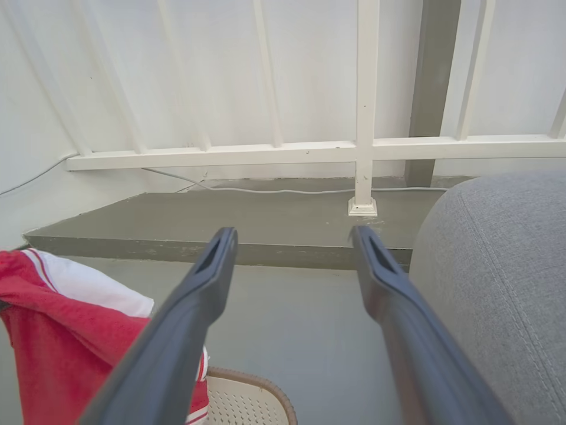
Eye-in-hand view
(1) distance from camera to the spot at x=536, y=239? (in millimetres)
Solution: 246 mm
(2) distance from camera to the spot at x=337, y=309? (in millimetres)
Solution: 594 mm
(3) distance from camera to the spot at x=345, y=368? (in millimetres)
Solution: 496 mm
